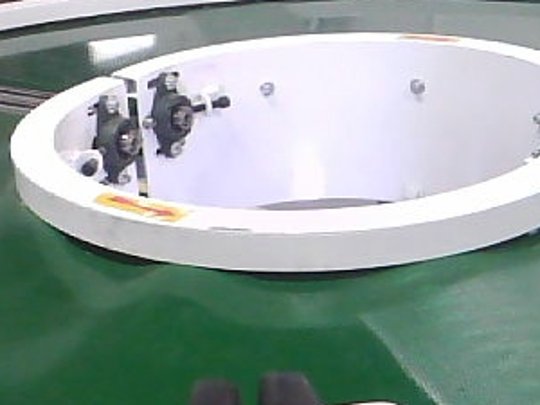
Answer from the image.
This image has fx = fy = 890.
[request] distance camera the point at (x=312, y=240)
[A] 0.15 metres
[B] 0.62 metres
[C] 1.27 metres
[D] 0.31 metres
[reply] [B]
[request] the camera and the point at (x=92, y=238) more than 1 metre apart?
[A] No
[B] Yes
[reply] [A]
[request] how far between the point at (x=189, y=261) and the point at (x=341, y=195)
[A] 1.17 metres
[B] 0.57 metres
[C] 2.41 metres
[reply] [B]
[request] camera to the point at (x=341, y=195) longer than camera to the point at (x=130, y=373)?
[A] Yes
[B] No
[reply] [A]
[request] What's the camera's distance to the point at (x=456, y=225)?
[A] 1.02 metres
[B] 0.64 metres
[C] 0.41 metres
[reply] [B]
